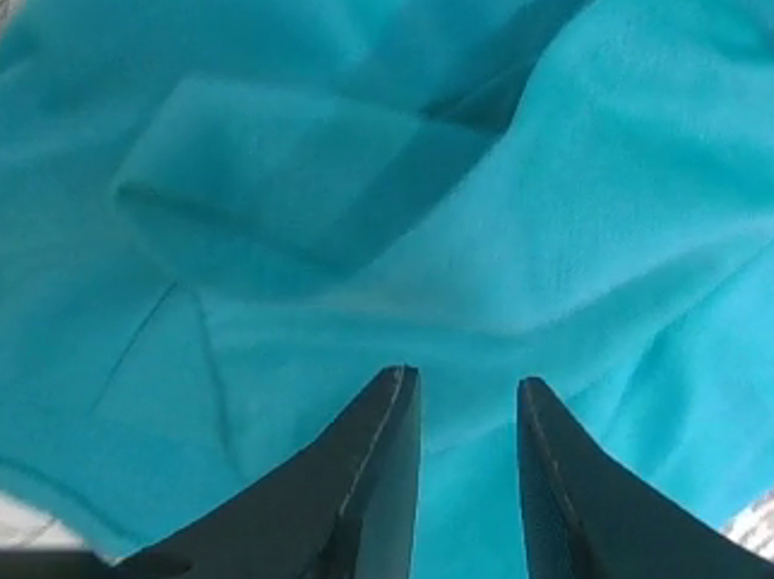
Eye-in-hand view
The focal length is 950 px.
[request] How far are the gripper fingertips from the teal cloth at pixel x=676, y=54?
[reply] 2.9 inches
